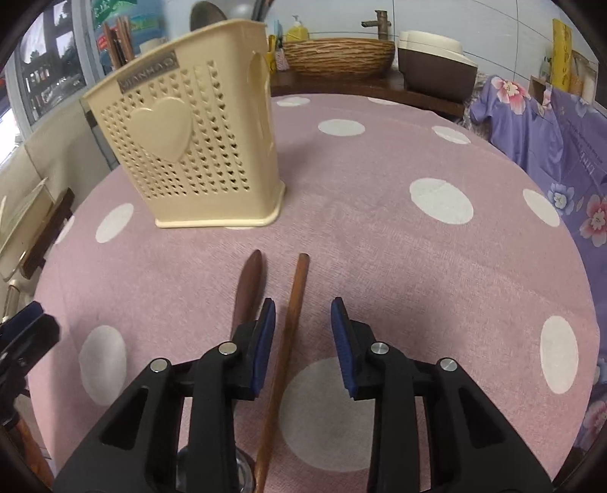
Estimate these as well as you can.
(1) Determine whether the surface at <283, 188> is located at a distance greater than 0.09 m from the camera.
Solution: yes
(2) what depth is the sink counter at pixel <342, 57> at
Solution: 0.490 m
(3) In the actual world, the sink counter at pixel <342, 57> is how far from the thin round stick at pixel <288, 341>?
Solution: 0.697 m
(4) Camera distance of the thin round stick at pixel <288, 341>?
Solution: 0.125 m
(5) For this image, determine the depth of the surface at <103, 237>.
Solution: 0.210 m
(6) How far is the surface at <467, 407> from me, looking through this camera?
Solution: 0.043 m
